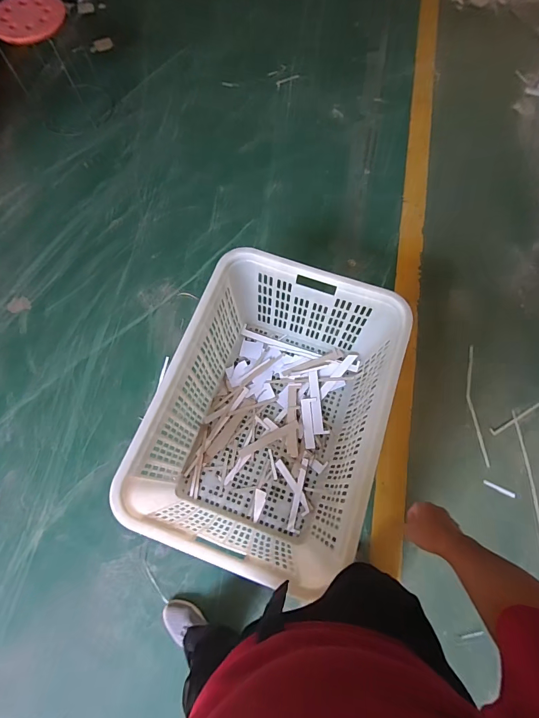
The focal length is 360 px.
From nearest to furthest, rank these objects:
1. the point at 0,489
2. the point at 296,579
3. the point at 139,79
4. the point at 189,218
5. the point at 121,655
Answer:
the point at 296,579 < the point at 121,655 < the point at 0,489 < the point at 189,218 < the point at 139,79

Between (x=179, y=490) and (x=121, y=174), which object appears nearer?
(x=179, y=490)

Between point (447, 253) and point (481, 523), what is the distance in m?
1.137

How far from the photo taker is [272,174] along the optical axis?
5.835ft

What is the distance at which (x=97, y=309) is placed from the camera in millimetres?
1539

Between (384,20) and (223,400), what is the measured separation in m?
2.278

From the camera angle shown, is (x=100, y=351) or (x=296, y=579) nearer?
(x=296, y=579)

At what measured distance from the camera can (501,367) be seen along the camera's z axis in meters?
1.445

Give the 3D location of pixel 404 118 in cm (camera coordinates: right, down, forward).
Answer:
(76.0, -134.8, 202.5)

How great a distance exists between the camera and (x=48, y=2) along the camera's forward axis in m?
1.569

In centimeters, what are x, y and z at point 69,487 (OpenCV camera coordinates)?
(-71.9, 46.0, 129.6)

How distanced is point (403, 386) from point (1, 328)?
168.7 cm

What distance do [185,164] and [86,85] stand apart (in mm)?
735

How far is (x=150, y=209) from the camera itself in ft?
5.710

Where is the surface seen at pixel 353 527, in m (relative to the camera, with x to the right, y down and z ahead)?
(0.200, 0.400, 0.860)

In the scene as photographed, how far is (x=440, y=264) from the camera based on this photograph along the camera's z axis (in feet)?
5.377

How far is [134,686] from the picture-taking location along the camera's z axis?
104.5cm

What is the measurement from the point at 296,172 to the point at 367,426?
1.411 meters

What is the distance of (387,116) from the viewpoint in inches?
80.94

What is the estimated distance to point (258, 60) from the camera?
6.538 feet

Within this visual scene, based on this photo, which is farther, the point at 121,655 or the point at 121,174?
the point at 121,174

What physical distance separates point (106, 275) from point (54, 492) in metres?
0.908

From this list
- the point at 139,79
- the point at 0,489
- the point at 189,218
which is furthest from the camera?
the point at 139,79
